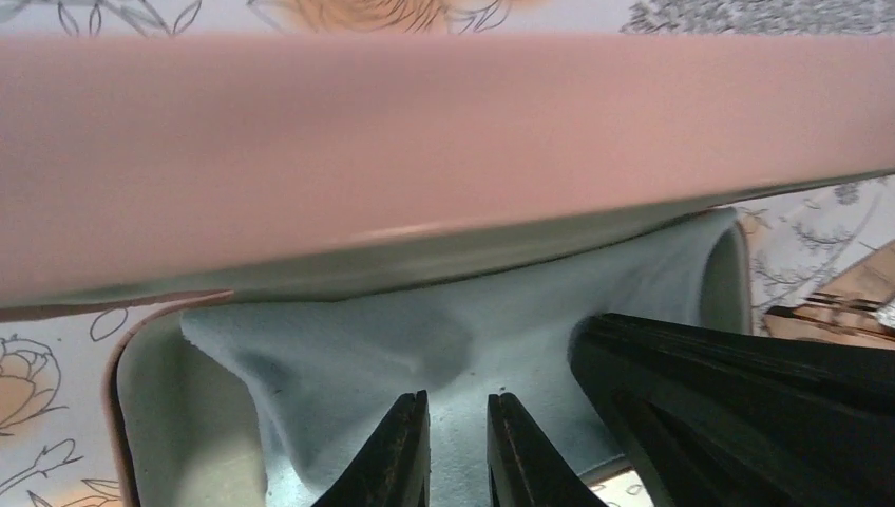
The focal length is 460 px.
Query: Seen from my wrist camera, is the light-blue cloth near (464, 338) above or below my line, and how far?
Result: up by 0.8 cm
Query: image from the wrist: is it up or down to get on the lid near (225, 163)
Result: up
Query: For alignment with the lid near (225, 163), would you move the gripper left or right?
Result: left
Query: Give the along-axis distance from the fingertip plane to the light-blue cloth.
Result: 1.6 cm
